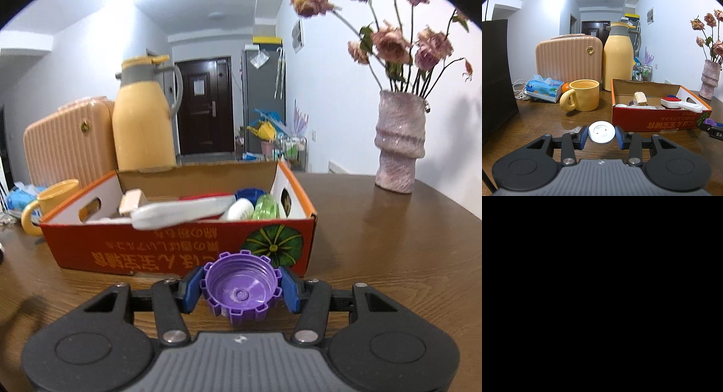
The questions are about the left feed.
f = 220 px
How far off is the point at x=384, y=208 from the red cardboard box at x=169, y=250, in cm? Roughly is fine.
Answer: About 38 centimeters.
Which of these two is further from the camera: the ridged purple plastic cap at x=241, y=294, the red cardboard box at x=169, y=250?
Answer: It's the red cardboard box.
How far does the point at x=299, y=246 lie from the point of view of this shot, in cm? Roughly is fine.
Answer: Somewhere near 20 centimeters.
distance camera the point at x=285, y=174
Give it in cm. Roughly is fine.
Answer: It's roughly 33 centimeters from the lens.
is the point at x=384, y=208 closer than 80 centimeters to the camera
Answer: Yep
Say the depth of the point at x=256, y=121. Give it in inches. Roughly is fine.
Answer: 103 inches.
